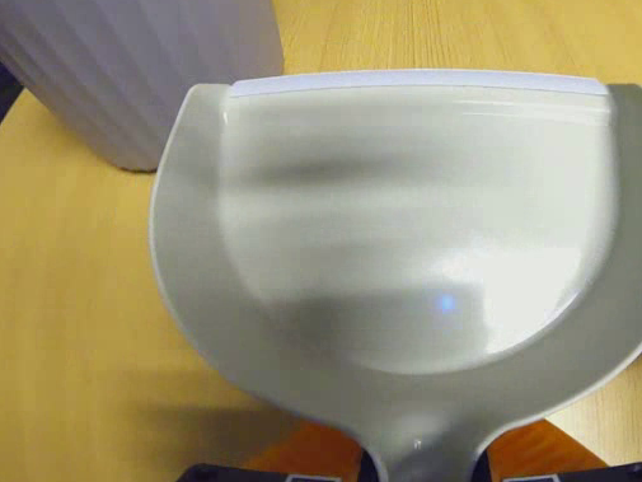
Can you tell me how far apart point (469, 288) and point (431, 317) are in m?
0.019

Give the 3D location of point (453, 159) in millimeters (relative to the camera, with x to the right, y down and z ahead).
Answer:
(50, -36, 148)

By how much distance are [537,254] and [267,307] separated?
0.108m

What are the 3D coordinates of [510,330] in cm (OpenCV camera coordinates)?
(6.9, 3.8, 13.6)

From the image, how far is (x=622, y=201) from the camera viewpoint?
5.05 inches

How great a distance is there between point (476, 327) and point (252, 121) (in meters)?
0.132

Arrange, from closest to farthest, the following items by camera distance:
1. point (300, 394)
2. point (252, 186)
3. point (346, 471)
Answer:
point (346, 471)
point (300, 394)
point (252, 186)

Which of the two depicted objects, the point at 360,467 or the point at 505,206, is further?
the point at 505,206

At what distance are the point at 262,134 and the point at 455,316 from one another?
11.5 cm

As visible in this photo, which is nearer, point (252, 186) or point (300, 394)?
point (300, 394)

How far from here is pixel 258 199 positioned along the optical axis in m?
0.167

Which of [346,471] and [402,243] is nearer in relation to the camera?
[346,471]

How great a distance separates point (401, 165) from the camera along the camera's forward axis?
0.153m

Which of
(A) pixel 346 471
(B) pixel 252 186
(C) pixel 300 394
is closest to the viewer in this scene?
(A) pixel 346 471

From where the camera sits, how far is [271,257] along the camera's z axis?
0.532ft

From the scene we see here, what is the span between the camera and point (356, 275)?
15.4 centimetres

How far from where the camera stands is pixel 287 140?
16.4 centimetres

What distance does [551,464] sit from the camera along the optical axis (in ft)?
0.244

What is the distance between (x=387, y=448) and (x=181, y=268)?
9.7cm

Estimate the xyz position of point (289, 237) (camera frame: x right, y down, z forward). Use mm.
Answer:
(-13, -2, 162)

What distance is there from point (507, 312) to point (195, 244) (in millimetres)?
123

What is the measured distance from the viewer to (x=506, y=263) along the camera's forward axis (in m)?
0.141

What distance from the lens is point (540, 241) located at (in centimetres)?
13.9
